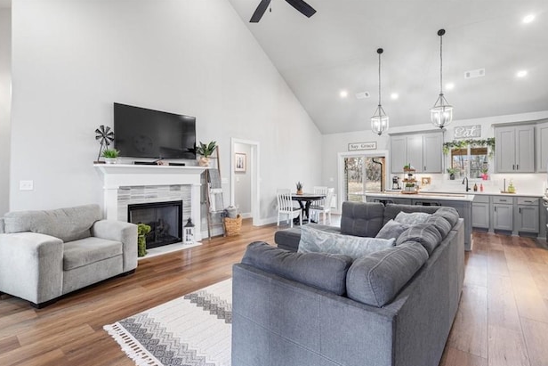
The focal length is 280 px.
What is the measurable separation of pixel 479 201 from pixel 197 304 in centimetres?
652

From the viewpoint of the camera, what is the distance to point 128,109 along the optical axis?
4.37 metres

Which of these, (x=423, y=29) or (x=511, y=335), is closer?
(x=511, y=335)

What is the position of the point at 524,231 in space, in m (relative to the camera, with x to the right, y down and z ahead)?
(5.26, 1.01, 5.69)

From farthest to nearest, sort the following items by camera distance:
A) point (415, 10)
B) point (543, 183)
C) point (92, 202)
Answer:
point (543, 183), point (415, 10), point (92, 202)

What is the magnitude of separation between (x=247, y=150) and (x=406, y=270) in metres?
7.64

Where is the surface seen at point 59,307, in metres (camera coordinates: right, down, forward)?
(-2.11, 1.22, 2.73)

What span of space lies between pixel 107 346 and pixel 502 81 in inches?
305

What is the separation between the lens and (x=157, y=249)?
15.4 feet

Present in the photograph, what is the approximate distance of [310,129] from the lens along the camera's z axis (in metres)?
8.84

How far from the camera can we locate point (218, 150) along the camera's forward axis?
5.85 meters

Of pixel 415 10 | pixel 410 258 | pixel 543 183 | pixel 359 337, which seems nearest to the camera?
pixel 359 337

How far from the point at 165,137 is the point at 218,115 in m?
1.42

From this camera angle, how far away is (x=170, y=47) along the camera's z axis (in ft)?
16.4

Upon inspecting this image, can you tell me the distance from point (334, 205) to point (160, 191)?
5618mm

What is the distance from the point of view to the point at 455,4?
4555 mm

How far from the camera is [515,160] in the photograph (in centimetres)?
606

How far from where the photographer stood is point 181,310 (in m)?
2.63

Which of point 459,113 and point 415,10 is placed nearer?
point 415,10

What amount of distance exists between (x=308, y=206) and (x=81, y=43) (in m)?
5.22

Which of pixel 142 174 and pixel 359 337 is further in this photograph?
pixel 142 174

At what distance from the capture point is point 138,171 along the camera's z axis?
4417 mm

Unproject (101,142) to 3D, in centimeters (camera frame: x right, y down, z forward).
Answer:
(-256, -61, 415)
